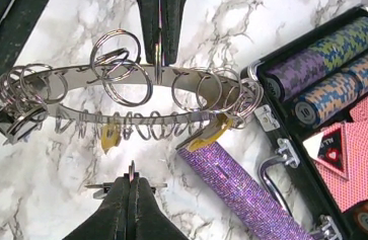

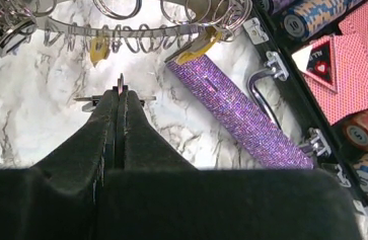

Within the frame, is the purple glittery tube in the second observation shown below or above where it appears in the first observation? above
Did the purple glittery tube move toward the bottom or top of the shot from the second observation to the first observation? bottom
